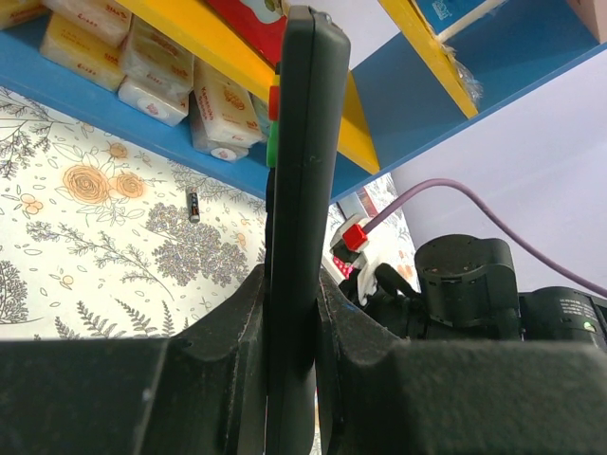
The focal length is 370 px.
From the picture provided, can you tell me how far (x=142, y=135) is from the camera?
0.389 meters

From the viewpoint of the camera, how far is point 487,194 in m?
0.844

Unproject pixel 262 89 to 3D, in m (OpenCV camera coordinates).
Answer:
(-0.032, -0.134, 0.352)

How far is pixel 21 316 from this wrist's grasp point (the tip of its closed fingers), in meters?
0.222

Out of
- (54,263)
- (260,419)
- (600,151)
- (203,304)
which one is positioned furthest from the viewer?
(600,151)

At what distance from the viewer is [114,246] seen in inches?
12.88

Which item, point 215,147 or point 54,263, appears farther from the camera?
point 215,147

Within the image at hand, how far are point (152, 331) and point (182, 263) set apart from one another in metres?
0.076

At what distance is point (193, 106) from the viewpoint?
439 mm

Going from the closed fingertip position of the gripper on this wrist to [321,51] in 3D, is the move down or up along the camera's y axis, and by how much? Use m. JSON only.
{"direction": "up", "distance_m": 0.050}

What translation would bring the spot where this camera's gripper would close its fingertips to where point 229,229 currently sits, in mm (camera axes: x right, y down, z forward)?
(-77, -19, 295)

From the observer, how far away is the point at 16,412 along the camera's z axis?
30 millimetres

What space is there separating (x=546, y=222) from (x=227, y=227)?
2.195 feet

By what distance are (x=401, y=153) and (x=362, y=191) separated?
20.8cm

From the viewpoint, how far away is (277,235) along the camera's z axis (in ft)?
0.291

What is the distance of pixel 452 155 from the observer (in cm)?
92.3

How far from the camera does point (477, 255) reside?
0.275 m

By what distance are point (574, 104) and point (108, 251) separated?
35.63 inches

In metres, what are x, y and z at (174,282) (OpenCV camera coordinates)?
(-0.118, 0.050, 0.358)

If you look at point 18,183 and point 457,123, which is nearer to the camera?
point 18,183

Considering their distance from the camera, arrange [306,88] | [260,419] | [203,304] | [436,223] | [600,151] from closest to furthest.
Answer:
[306,88] < [260,419] < [203,304] < [600,151] < [436,223]

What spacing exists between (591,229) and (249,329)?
838 mm

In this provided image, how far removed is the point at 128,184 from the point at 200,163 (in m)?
0.095

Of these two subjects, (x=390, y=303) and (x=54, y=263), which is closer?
(x=54, y=263)

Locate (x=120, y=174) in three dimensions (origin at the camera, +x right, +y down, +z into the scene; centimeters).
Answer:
(-17.2, -5.5, 36.3)

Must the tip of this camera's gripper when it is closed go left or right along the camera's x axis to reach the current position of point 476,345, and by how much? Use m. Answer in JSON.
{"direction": "right", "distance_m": 0.018}

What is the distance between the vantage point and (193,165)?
43.4 centimetres
